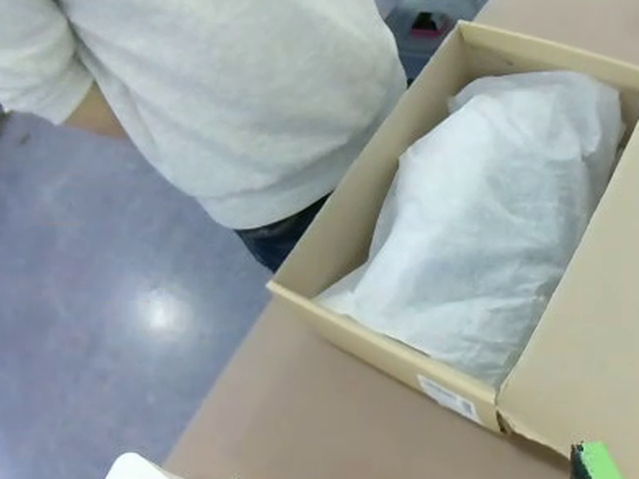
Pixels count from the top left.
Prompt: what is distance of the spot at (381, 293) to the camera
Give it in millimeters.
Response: 475mm

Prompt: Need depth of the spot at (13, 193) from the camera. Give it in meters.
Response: 2.708m

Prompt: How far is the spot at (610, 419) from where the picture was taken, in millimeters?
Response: 375mm

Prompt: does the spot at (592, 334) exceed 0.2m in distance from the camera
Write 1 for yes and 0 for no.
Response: 1

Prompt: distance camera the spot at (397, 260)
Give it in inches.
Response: 18.7in

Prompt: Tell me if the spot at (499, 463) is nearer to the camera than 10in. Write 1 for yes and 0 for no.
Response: 0

